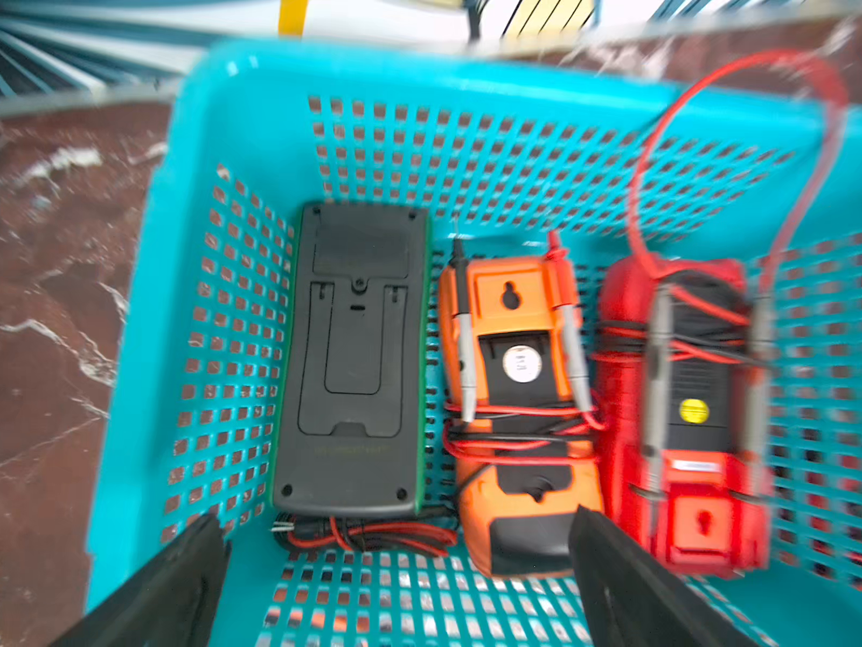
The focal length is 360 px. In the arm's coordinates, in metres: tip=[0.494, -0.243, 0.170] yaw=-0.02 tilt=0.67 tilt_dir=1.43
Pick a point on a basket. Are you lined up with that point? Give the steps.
Basket: at (505, 146)
Spot straight below the gripper: (381, 464)
Gap right in the image ≈ 0.063 m
Gap up in the image ≈ 0.153 m
Image right, in the arm's axes = (cos(yaw), sin(yaw)) = (cos(-0.02), sin(-0.02)) = (1.000, -0.020)
Image up, in the arm's axes = (-sin(yaw), cos(yaw)) = (0.020, 1.000)
Move = gap right * image right + gap up * image up = 0.063 * (1.000, -0.020) + 0.153 * (0.020, 1.000) = (0.066, 0.152) m
Target = tip + move = (0.494, -0.243) + (0.066, 0.152) = (0.560, -0.091) m
Distance to move = sqrt(0.066^2 + 0.152^2) = 0.166 m
Lined up (within 0.02 m)? 0.166 >= 0.02, so no
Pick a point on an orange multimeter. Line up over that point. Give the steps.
Orange multimeter: at (520, 441)
Spot straight below the gripper: (381, 464)
Gap right in the image ≈ 0.075 m
Gap up in the image ≈ 0.009 m
Image right, in the arm's axes = (cos(yaw), sin(yaw)) = (cos(-0.02), sin(-0.02)) = (1.000, -0.020)
Image up, in the arm's axes = (-sin(yaw), cos(yaw)) = (0.020, 1.000)
Move = gap right * image right + gap up * image up = 0.075 * (1.000, -0.020) + 0.009 * (0.020, 1.000) = (0.075, 0.007) m
Target = tip + move = (0.494, -0.243) + (0.075, 0.007) = (0.569, -0.236) m
Distance to move = sqrt(0.075^2 + 0.007^2) = 0.075 m
Lined up already (within 0.02 m)? 0.075 >= 0.02, so no
